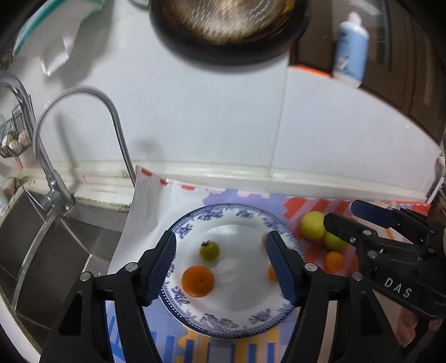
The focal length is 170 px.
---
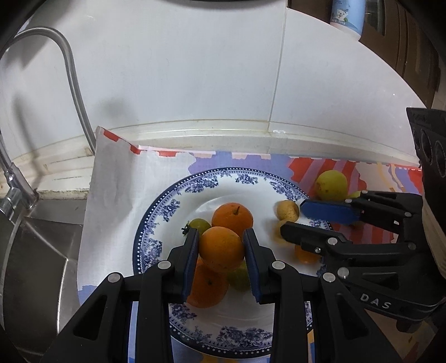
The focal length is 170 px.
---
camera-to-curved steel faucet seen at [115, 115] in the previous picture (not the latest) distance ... 17 cm
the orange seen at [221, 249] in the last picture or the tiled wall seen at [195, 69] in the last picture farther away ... the tiled wall
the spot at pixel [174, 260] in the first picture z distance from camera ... 23 cm
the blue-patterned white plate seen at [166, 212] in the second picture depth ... 18 cm
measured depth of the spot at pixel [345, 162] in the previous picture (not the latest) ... 28 cm
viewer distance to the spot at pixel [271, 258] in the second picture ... 8 cm
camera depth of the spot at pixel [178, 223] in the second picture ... 18 cm
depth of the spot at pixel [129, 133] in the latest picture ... 23 cm
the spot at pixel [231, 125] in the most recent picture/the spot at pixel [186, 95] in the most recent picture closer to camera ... the spot at pixel [186, 95] in the most recent picture
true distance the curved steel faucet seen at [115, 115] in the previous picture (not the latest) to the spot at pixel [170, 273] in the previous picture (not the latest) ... 22 cm
